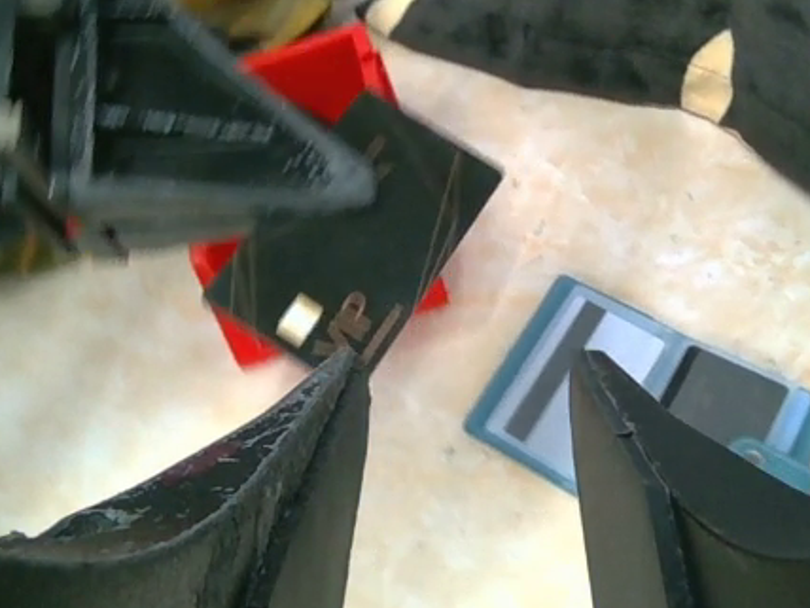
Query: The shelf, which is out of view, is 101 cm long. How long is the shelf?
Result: The shelf is 101 cm long.
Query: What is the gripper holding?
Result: The gripper doesn't appear to be holding anything.
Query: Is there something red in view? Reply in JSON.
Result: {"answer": "yes"}
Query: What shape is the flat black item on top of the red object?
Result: It is rectangular.
Query: How big is the gap between the gripper tips and the spot at pixel (352, 247)? Answer in mm. Format: JSON
Result: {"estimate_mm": 106}
